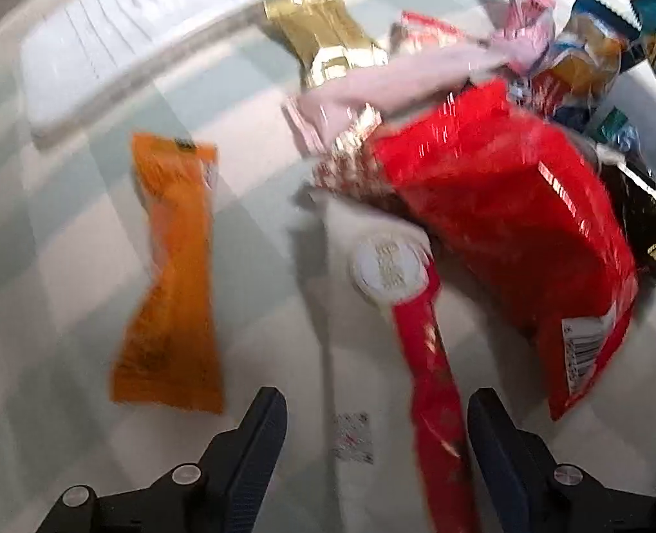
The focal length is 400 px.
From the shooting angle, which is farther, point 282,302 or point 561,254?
point 282,302

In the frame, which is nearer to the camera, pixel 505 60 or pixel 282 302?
pixel 282 302

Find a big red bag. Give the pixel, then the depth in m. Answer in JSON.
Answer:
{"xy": [517, 219], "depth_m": 0.107}

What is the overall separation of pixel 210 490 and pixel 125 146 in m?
0.187

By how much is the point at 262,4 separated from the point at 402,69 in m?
0.131

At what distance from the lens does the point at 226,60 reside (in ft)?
0.710

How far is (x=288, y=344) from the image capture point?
0.143 meters

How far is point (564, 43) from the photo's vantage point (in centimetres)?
15.9

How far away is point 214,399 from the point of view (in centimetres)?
12.9

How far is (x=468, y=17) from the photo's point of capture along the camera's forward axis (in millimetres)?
228

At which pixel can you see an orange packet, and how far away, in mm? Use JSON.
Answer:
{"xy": [170, 269], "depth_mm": 133}

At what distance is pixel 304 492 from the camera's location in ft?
0.396

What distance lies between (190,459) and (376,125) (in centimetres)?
15.8

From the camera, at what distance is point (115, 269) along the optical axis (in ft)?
0.534

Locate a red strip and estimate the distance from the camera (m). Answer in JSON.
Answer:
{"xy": [426, 386], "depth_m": 0.112}

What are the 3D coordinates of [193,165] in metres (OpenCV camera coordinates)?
(-0.057, -0.043, 0.159)

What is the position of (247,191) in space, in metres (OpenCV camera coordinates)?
(-0.036, -0.033, 0.172)

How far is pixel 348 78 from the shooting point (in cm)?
16.7

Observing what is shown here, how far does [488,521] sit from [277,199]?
150mm

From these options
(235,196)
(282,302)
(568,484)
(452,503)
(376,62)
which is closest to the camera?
(568,484)
